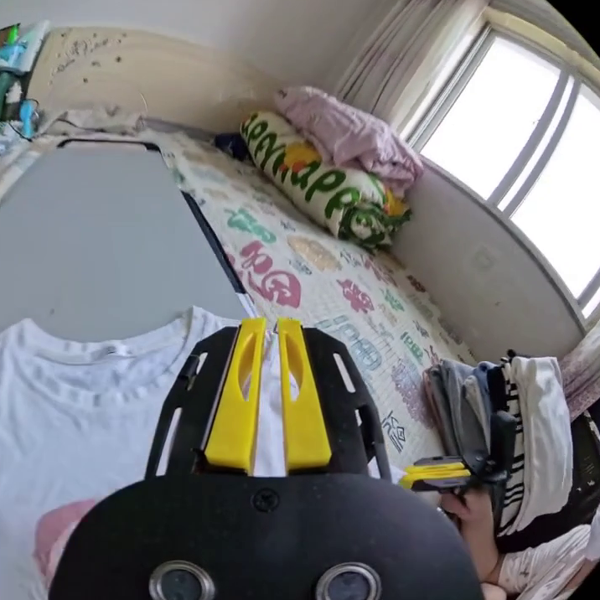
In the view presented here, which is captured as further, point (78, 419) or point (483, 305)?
point (483, 305)

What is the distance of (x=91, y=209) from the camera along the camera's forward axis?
34.4 centimetres

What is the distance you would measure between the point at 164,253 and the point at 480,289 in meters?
1.357

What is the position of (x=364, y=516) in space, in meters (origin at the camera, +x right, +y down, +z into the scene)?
(0.017, 0.049, 0.039)

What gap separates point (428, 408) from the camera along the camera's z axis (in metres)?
0.488

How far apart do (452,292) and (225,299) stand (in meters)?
1.238

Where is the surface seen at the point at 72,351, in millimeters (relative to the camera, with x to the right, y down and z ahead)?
(-249, 53, 177)

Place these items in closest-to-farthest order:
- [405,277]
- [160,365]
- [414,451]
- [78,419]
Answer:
[78,419] → [160,365] → [414,451] → [405,277]

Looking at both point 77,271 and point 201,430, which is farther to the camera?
point 77,271

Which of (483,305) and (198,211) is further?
(483,305)

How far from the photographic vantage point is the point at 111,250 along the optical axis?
1.004 feet

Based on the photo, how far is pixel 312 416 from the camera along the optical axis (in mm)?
71

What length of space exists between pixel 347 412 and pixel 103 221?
1.679 ft

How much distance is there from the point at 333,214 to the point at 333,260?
25.7 cm

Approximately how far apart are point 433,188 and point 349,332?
1121 millimetres

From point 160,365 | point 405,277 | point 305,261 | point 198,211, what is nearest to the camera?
point 160,365

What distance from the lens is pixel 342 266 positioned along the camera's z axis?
0.813 meters

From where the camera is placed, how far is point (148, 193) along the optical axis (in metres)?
0.489

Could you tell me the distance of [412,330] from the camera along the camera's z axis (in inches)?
30.78

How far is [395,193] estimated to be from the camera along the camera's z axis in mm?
1140

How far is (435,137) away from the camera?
1.298 meters

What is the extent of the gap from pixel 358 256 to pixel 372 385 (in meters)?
0.702

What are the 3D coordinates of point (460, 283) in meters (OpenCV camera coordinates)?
(0.865, -0.098, 1.116)
